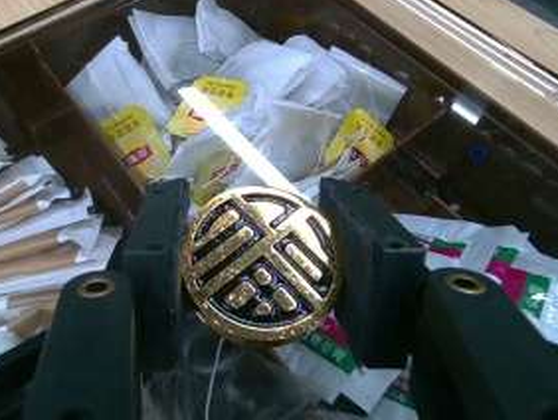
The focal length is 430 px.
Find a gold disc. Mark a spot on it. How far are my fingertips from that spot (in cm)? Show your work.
Where the fingertips would meet: pixel (251, 207), depth ≈ 11.2 cm
Gold disc: pixel (260, 260), depth ≈ 8.3 cm
Ahead = object depth − fingertip depth = 8.3 − 11.2 = -2.9 cm
Right of the fingertips ≈ 0.0 cm
Down from the fingertips ≈ 0.9 cm
Total distance = √(ahead² + right² + down²) = √((-2.9)² + 0.0² + 0.9²) = 3.0 cm
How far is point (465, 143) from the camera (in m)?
0.179
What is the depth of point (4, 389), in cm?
6.2
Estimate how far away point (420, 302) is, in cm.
7.1
